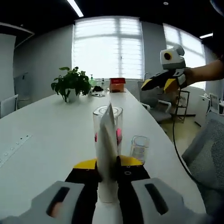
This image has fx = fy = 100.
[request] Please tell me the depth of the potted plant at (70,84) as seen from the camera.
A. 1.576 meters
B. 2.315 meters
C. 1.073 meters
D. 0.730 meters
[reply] D. 0.730 meters
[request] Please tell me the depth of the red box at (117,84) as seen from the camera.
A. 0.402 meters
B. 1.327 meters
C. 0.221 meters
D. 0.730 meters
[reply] B. 1.327 meters
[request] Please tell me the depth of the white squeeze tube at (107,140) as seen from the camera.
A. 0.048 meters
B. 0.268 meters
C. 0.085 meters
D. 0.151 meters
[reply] C. 0.085 meters
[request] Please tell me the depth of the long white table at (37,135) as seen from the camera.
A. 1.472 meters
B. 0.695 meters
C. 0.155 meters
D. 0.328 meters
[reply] D. 0.328 meters
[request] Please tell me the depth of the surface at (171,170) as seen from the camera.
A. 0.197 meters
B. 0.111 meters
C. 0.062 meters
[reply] A. 0.197 meters
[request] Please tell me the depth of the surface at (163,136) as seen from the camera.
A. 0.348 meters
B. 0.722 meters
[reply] A. 0.348 meters
